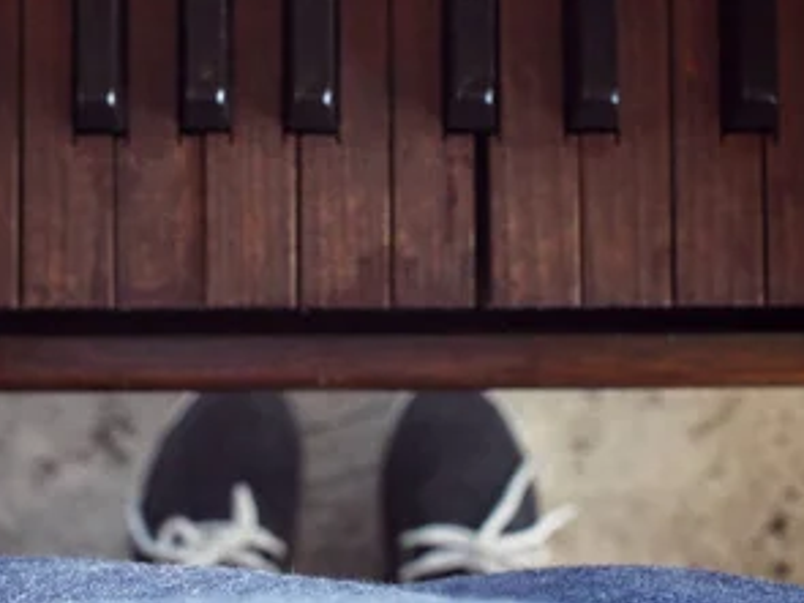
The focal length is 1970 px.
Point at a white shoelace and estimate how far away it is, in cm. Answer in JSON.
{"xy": [486, 538], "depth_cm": 107.5}
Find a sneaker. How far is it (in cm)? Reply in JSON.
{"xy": [461, 492], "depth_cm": 108.5}
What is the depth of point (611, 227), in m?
0.80
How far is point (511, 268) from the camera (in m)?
0.80
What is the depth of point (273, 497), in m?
1.10
